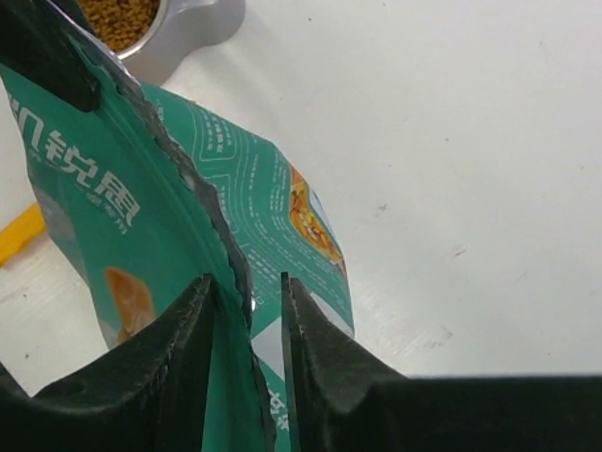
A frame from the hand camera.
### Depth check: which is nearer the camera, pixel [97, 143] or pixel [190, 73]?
pixel [97, 143]

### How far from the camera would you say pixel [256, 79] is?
~49.8 cm

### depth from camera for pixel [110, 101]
~14.0 cm

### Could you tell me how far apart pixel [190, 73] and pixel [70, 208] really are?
~31.6 cm

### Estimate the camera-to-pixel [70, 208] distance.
~20.7 cm

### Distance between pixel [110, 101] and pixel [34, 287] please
~37.7 cm

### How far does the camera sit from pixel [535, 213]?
~52.0 cm

